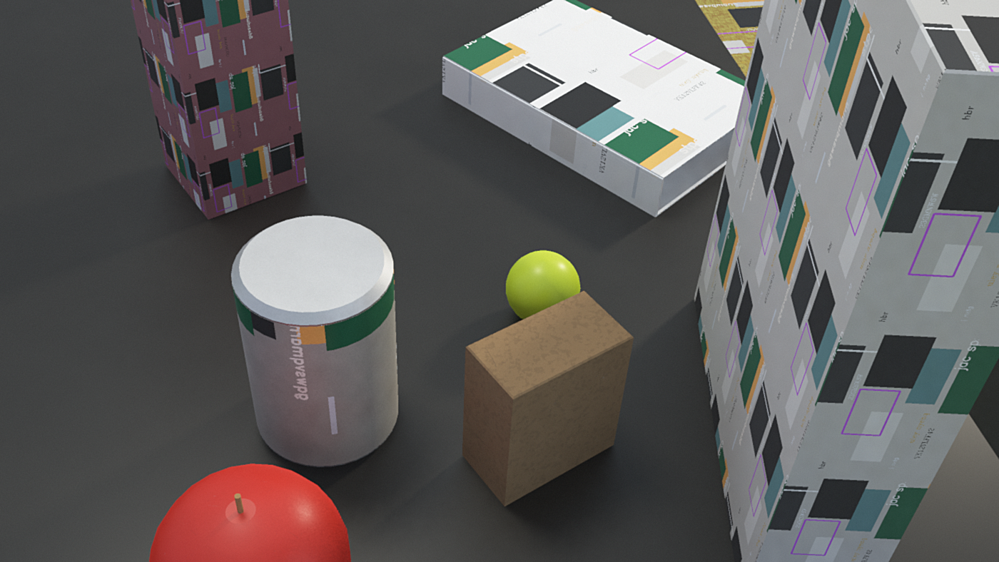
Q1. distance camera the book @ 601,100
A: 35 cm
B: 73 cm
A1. B

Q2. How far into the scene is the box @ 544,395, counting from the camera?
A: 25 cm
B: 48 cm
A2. B

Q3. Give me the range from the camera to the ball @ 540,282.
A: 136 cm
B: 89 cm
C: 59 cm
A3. C

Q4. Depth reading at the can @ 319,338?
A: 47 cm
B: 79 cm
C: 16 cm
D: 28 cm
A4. A

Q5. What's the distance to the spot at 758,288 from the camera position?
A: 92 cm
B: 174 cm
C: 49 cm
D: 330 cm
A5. C

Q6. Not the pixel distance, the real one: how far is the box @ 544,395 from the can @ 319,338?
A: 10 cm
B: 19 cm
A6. A

